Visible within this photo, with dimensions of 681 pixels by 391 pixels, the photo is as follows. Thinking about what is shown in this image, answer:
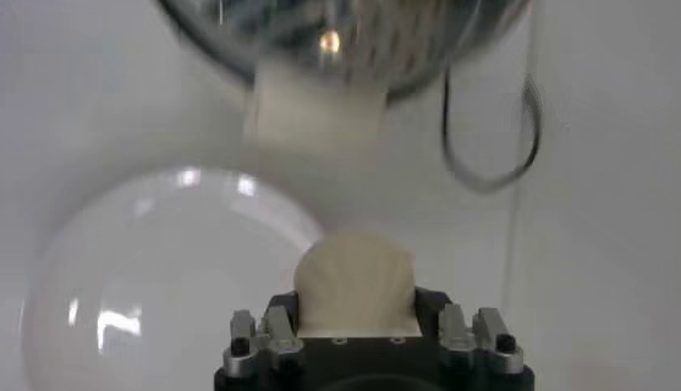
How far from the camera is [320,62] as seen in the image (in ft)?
1.042

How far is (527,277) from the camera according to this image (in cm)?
52.0

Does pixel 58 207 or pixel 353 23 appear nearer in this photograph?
pixel 353 23

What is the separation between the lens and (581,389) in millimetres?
538

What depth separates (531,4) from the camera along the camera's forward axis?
1.736ft

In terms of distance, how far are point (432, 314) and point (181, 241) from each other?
30.4 centimetres

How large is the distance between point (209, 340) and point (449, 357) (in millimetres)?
341

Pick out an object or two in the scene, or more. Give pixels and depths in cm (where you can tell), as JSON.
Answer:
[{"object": "bun", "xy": [353, 281]}, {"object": "white plate", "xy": [153, 293], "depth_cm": 40.8}]

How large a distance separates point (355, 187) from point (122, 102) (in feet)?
0.846

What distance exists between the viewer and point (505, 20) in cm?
27.1

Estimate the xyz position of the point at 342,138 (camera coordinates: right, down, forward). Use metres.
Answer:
(0.002, -0.037, 0.264)

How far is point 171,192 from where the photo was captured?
406 mm

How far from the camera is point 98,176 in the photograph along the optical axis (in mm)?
402

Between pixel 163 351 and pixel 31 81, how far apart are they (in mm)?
293

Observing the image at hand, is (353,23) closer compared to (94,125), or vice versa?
(353,23)

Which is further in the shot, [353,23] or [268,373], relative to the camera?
[353,23]

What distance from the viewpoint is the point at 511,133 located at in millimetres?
519

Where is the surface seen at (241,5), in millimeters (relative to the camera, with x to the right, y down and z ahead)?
(-73, -139, 300)
